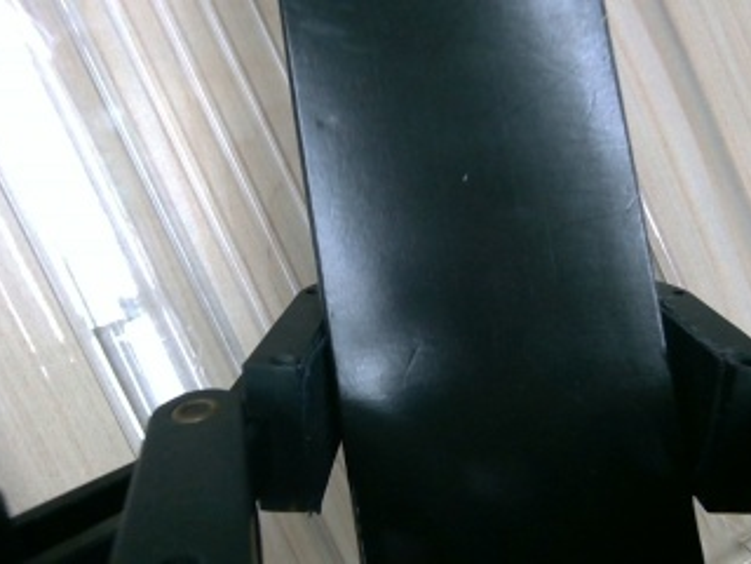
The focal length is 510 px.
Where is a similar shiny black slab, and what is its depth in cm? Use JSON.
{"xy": [505, 400], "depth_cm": 7.3}
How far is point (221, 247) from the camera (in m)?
0.131
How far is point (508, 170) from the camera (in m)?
0.077
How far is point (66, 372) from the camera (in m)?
0.124
